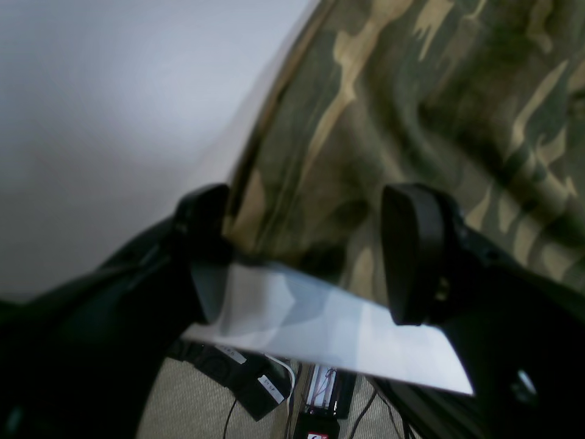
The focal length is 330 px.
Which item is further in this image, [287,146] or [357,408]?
[357,408]

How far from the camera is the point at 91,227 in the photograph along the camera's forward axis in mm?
113

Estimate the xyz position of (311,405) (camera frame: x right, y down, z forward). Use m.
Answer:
(0.047, 0.443, 0.780)

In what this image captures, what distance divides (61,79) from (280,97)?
2.83 inches

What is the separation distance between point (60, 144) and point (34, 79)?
22 mm

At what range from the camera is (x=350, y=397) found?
0.79 metres

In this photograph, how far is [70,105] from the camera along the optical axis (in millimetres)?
113

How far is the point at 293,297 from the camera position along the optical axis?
0.13 metres

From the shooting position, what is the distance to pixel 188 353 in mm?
799

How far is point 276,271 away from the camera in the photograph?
0.12m

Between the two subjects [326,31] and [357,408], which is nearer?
[326,31]

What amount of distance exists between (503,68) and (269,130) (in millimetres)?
104

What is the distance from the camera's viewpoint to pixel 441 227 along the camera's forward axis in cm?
7.7

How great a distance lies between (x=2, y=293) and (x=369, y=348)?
12.8 centimetres

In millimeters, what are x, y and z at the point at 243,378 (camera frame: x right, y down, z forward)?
(-116, 381, 799)

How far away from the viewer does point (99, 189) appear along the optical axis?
11.4 cm

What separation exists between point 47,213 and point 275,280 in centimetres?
7.8

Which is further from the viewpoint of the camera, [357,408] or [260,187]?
[357,408]

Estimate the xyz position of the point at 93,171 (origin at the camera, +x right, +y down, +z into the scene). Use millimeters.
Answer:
(-65, -16, 114)

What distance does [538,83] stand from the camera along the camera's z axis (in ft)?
0.45

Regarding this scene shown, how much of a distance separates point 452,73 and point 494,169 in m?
0.04
